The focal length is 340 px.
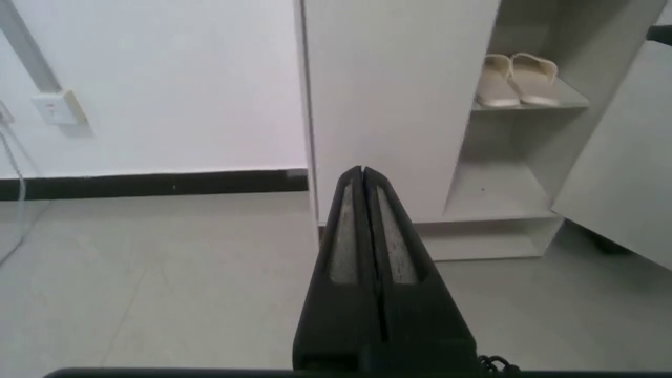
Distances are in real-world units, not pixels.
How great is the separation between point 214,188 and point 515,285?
0.792 m

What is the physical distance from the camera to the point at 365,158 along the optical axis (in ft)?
1.931

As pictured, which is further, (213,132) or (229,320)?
(213,132)

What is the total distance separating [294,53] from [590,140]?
595mm

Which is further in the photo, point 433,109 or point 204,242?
point 204,242

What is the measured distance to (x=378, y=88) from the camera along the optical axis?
20.08 inches

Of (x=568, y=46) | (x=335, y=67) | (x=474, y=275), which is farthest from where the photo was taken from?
(x=474, y=275)

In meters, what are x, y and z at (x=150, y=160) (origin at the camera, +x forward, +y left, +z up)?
(0.899, 0.479, 0.093)

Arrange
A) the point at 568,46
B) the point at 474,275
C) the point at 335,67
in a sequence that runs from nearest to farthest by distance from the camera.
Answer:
1. the point at 335,67
2. the point at 568,46
3. the point at 474,275

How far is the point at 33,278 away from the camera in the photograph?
76.8 cm

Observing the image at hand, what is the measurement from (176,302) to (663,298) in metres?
1.050

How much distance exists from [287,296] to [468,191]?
45.9 centimetres

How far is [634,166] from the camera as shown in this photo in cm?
56.9

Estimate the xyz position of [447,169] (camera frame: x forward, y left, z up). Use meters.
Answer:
(0.617, -0.209, 0.047)

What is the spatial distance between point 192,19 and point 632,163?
0.863 m

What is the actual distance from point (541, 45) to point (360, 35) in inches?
19.51

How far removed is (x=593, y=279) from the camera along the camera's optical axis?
2.521ft

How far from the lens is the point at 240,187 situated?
0.954 metres

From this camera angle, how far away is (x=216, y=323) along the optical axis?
2.256ft

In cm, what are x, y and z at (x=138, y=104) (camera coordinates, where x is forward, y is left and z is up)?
(80.4, 45.9, 21.5)

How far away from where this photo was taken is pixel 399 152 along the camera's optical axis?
58.7 centimetres

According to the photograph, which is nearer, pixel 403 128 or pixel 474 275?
pixel 403 128

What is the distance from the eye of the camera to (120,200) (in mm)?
946
